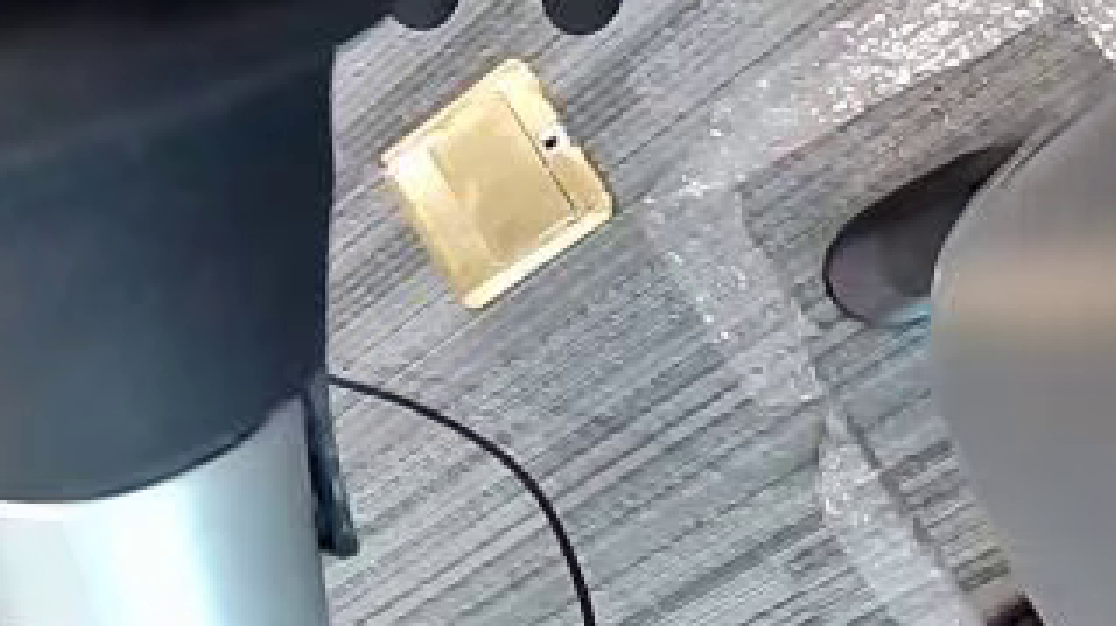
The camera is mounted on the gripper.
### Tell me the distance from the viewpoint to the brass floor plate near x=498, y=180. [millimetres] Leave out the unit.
640

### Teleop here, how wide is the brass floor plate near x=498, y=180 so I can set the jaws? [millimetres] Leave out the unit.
112

